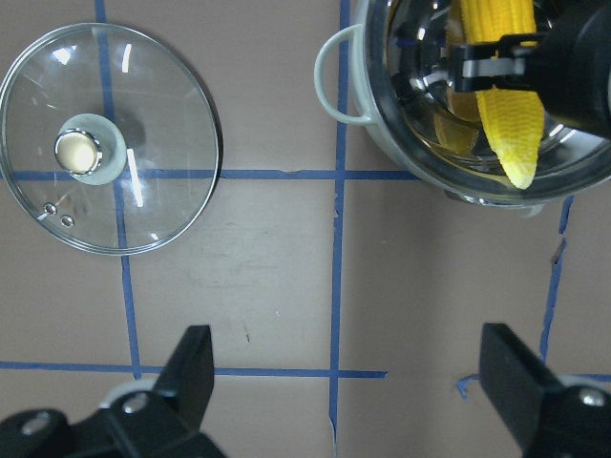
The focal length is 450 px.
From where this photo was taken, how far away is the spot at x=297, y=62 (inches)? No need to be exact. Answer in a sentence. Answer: Seen from the camera, the spot at x=297, y=62 lies at a depth of 18 in.
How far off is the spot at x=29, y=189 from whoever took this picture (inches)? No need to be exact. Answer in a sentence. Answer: From where the picture was taken, the spot at x=29, y=189 is about 19 in away.
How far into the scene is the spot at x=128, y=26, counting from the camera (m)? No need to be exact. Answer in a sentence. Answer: The estimated depth of the spot at x=128, y=26 from the camera is 0.44 m.
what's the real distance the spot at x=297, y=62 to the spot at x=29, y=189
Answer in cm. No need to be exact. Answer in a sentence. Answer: The direct distance between the spot at x=297, y=62 and the spot at x=29, y=189 works out to 32 cm.
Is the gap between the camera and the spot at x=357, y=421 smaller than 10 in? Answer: no
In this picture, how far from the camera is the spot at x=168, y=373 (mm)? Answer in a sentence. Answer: Looking through the camera, the spot at x=168, y=373 is about 113 mm away.
